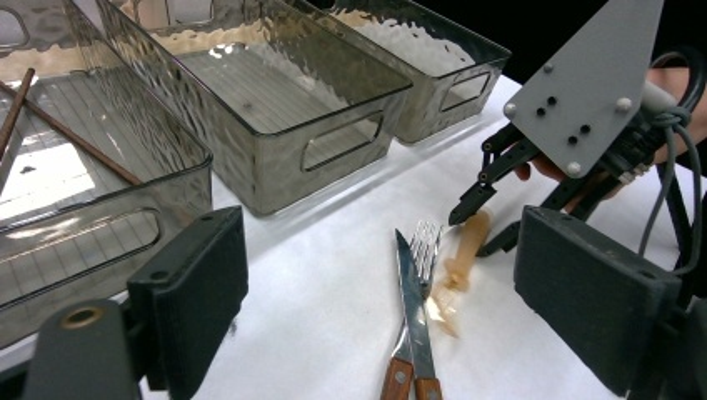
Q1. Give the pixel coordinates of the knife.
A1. column 412, row 300

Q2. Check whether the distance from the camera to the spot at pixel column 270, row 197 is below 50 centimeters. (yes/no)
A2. yes

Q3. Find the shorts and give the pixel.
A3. can't see any shorts

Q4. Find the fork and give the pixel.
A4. column 429, row 242

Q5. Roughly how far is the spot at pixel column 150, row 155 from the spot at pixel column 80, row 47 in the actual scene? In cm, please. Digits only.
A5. 14.1

